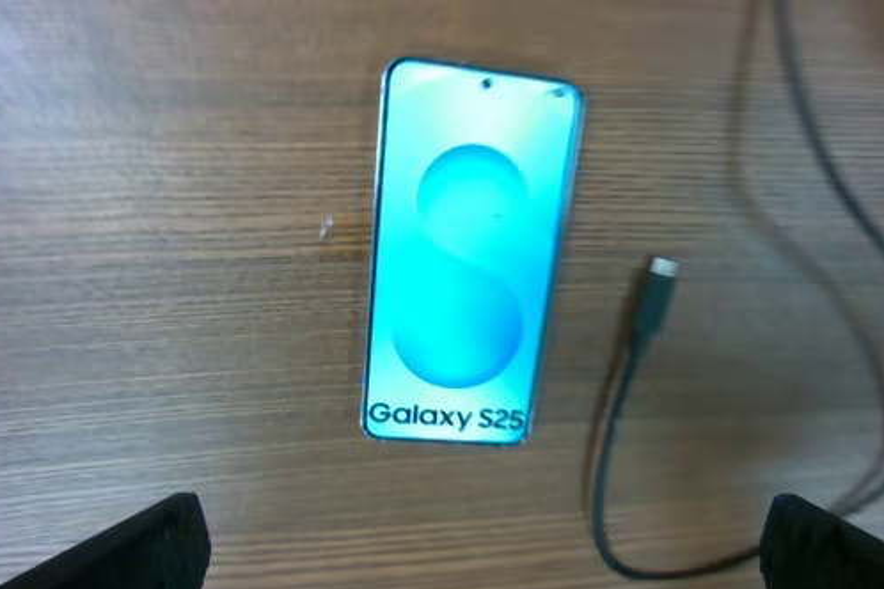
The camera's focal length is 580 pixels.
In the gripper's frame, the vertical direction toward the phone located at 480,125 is up.
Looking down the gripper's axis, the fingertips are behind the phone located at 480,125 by 143 mm.
